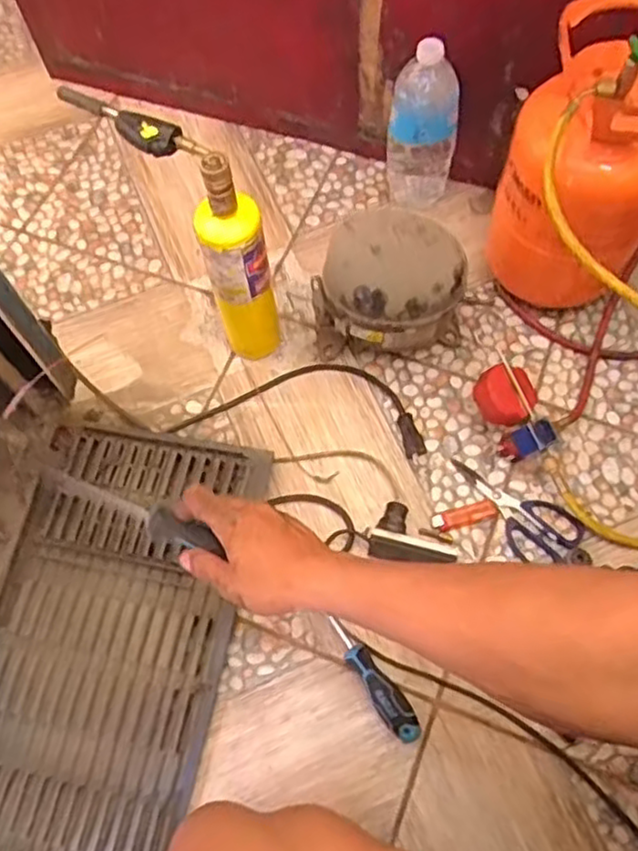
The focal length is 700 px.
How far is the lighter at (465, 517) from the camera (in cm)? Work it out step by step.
Edge pixels: (431, 526), (498, 507)
Real size ≈ 8.4 cm
Size in the image = √((498 - 431)² + (526 - 507)²) = 70 px
Distance from the camera = focal length · real size / size in the image = 700 · 8.4 / 70 = 84.0 cm
